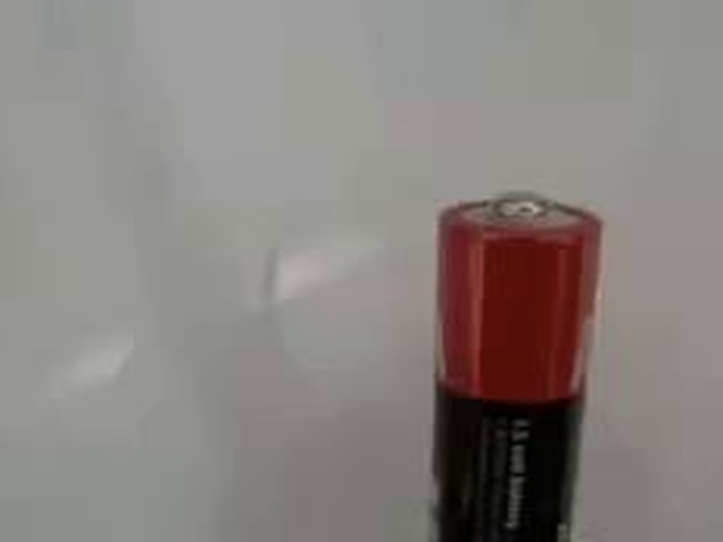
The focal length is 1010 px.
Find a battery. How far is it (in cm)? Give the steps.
Location: (509, 440)
Endpoints: (434, 446), (577, 457)
Size in the image = sqrt((577 - 434)^2 + (457 - 446)^2) = 143 px
Actual size: about 1.3 cm
Depth = focal length * actual size / size in the image = 1010 * 1.3 / 143 = 9.2 cm
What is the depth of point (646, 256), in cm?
16.5
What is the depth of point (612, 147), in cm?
16.5
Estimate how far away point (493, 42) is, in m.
0.167
